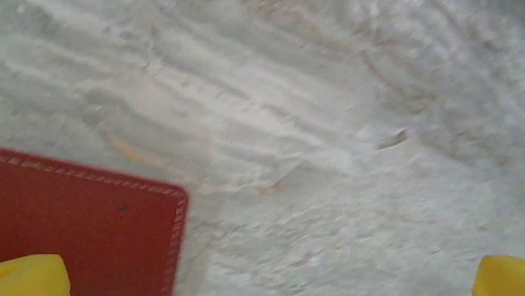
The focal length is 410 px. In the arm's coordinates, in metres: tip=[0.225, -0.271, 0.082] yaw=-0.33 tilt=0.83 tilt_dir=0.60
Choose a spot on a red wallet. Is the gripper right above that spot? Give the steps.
Red wallet: pixel (1, 204)
Going straight down, the gripper lands at: (178, 252)
Offset right in the image ≈ -0.054 m
Offset up in the image ≈ 0.016 m
Image right, in the arm's axes = (cos(yaw), sin(yaw)) = (cos(-0.33), sin(-0.33)) = (0.946, -0.324)
Image up, in the arm's axes = (-sin(yaw), cos(yaw)) = (0.324, 0.946)
Move = offset right * image right + offset up * image up = -0.054 * (0.946, -0.324) + 0.016 * (0.324, 0.946) = (-0.046, 0.033) m
Target = tip + move = (0.225, -0.271) + (-0.046, 0.033) = (0.179, -0.238) m
Distance to move = sqrt((-0.046)^2 + 0.033^2) = 0.057 m
Lined up (within 0.02 m)? 0.057 >= 0.02, so no
